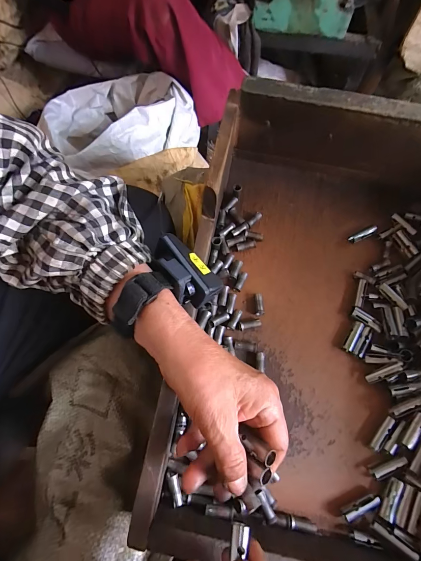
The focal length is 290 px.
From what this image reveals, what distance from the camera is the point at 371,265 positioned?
362mm

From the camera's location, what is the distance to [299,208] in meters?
0.394

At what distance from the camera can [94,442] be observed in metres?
0.297

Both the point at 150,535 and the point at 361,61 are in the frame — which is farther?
the point at 361,61

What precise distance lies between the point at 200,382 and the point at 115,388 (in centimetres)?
15.3

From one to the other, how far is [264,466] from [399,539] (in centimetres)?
17.2

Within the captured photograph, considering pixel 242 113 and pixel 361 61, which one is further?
pixel 361 61

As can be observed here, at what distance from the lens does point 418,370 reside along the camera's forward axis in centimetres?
30.4

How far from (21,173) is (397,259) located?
0.411 m

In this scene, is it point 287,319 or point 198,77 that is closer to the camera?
point 287,319

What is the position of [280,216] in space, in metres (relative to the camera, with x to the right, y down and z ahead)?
(0.095, -0.088, 0.392)

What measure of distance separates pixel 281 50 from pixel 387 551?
894 millimetres

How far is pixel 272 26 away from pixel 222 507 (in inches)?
34.28

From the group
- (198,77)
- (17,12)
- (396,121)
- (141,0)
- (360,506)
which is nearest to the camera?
(360,506)

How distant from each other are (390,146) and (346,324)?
0.737 feet

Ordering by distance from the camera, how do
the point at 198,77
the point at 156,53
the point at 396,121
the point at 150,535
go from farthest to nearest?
1. the point at 198,77
2. the point at 156,53
3. the point at 396,121
4. the point at 150,535

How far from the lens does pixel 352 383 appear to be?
320 mm

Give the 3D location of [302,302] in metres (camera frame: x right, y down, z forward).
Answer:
(0.112, 0.027, 0.355)

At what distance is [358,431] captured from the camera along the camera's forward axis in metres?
0.304

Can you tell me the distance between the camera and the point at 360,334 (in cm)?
32.8

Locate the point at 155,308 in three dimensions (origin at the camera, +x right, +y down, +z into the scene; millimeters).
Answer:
(-42, 21, 222)

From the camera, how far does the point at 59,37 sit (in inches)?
31.48

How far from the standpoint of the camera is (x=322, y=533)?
27.2 cm
